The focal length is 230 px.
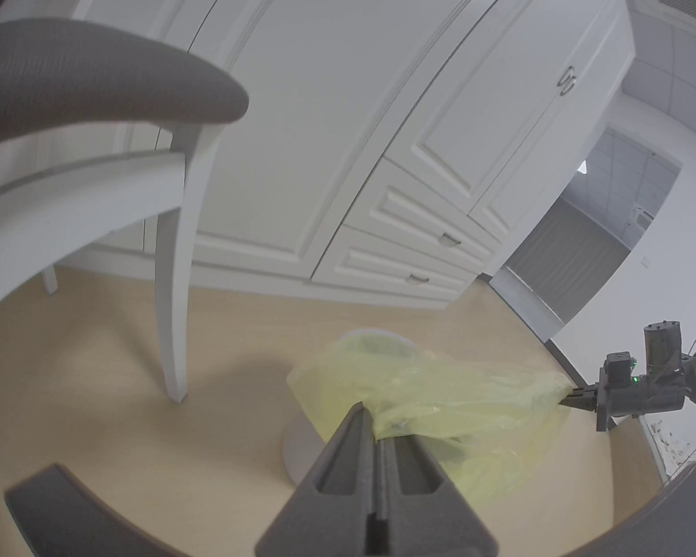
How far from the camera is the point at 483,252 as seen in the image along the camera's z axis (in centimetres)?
88.3

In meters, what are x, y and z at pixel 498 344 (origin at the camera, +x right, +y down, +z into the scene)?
(0.881, 0.390, 1.174)

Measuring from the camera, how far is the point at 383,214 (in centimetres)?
57.1

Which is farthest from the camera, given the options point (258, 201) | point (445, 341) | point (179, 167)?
point (445, 341)

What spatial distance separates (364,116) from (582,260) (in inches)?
288.29

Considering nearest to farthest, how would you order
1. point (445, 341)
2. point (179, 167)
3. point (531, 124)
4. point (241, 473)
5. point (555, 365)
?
point (179, 167)
point (241, 473)
point (531, 124)
point (445, 341)
point (555, 365)

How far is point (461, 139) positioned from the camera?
0.49 metres

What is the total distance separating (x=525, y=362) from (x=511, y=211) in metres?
1.03

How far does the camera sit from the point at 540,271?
5.19 m

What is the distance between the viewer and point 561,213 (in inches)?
188.39

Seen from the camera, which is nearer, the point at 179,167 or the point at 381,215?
the point at 179,167

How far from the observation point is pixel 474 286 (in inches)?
74.93

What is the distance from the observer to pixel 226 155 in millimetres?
359

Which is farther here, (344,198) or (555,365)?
(555,365)

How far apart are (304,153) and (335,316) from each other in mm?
458

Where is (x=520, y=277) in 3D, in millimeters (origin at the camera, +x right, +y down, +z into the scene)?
(4809, -65, 5481)

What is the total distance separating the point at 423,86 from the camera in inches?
14.66

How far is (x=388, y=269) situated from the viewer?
28.75 inches

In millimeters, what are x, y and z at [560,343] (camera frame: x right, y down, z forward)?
(2073, 643, 1678)

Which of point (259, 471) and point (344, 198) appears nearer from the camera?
point (259, 471)

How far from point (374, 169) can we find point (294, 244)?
0.818 ft

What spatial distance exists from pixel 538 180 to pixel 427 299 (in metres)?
0.69

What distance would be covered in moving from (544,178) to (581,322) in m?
1.88
